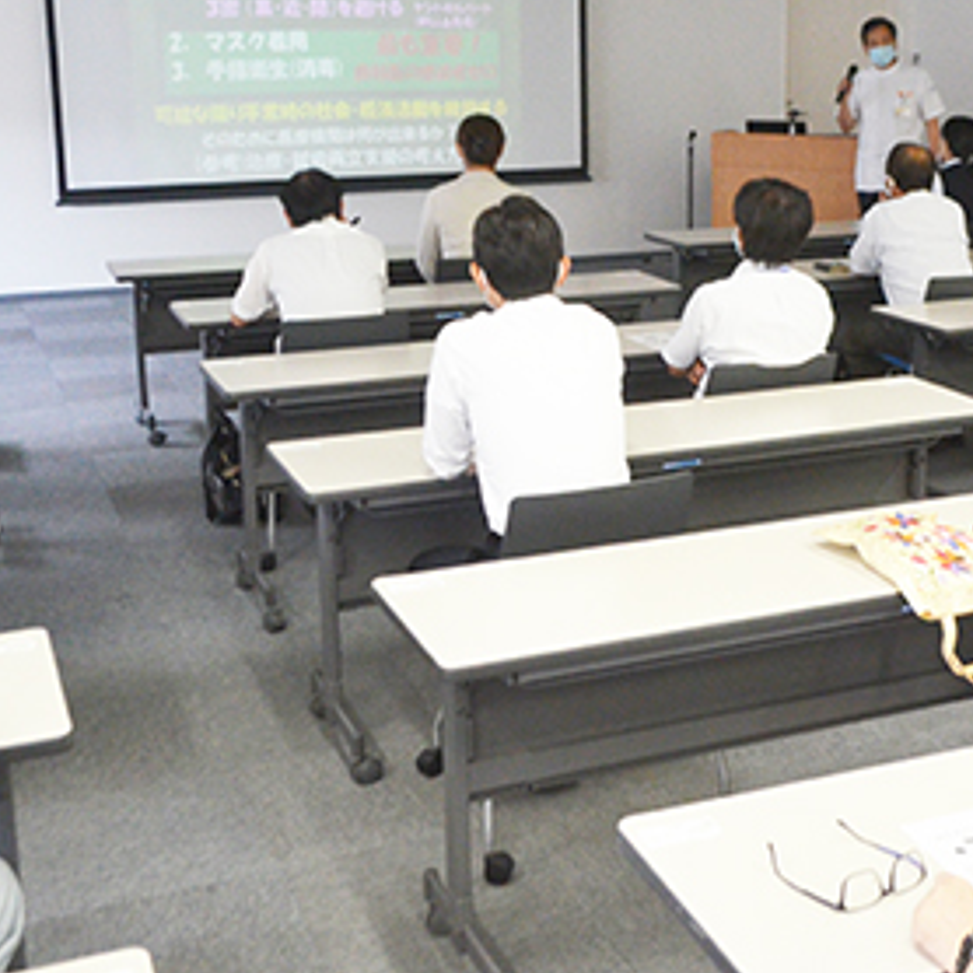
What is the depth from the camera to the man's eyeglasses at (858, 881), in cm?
168.6
